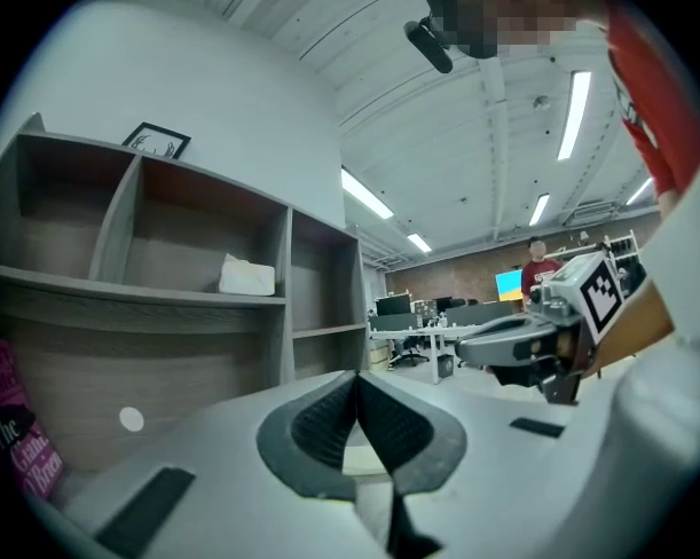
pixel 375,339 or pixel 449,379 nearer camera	pixel 449,379
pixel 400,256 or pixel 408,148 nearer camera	pixel 408,148
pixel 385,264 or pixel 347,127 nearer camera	pixel 347,127
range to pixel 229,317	0.3 metres
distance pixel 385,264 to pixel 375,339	2.6 metres
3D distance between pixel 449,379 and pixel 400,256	3.3 metres
